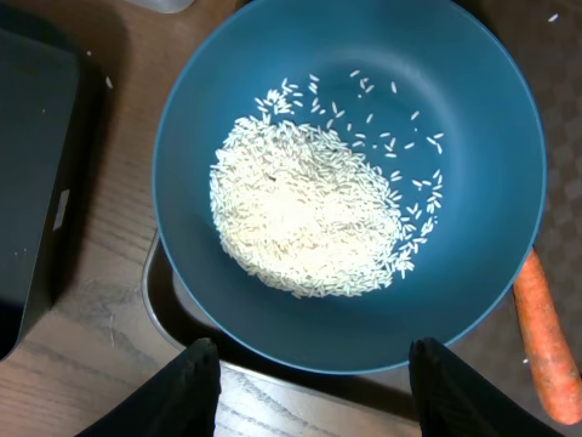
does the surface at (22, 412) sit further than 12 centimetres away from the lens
yes
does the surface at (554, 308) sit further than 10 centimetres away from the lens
yes
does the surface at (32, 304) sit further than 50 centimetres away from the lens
no
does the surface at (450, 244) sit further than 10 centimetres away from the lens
yes
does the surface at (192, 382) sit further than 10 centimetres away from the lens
no
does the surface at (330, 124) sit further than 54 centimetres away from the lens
no
